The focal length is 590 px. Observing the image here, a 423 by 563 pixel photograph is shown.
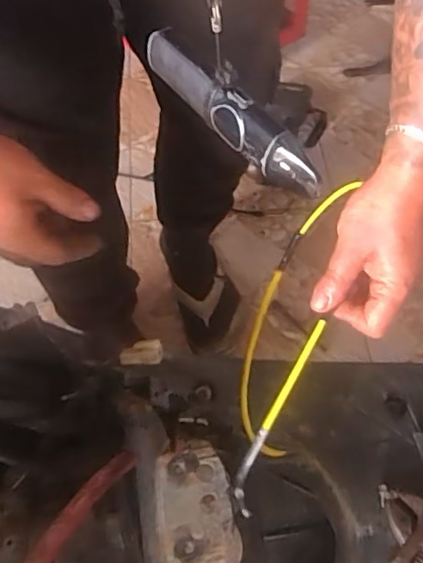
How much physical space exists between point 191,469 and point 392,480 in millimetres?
357

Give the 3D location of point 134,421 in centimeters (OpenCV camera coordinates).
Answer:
(-5.6, 10.4, 45.9)

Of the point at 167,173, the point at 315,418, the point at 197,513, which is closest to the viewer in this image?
the point at 197,513

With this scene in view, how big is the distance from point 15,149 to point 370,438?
20.38 inches

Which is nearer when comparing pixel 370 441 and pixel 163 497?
pixel 163 497

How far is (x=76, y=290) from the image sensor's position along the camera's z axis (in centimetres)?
80.2

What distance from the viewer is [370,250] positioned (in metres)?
0.41

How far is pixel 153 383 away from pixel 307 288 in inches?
23.35

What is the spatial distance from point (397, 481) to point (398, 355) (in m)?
0.34

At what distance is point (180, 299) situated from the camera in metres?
1.02

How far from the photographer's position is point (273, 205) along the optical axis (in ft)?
3.85

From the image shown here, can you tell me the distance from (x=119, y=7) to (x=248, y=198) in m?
0.71

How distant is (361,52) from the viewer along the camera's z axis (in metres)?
1.33

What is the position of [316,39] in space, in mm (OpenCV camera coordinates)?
(254, -581, 1370)

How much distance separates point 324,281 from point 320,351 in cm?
58.0

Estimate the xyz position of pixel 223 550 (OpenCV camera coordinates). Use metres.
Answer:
(0.009, 0.171, 0.390)

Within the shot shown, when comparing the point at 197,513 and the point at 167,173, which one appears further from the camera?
the point at 167,173

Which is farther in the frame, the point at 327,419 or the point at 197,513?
the point at 327,419

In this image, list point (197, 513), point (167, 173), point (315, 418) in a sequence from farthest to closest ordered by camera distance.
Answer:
point (167, 173), point (315, 418), point (197, 513)

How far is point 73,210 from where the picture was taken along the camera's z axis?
17.86 inches

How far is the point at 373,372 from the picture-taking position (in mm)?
750

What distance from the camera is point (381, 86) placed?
129.0 cm

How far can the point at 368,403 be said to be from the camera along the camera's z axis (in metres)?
0.73
